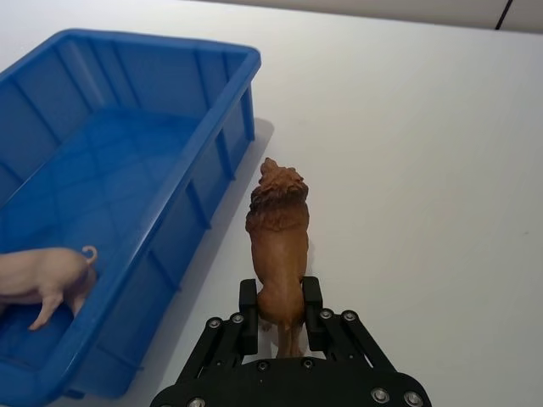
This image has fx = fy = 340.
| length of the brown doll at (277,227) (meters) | 0.079 |
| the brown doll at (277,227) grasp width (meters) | 0.028 |
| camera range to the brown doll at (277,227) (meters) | 0.169 |
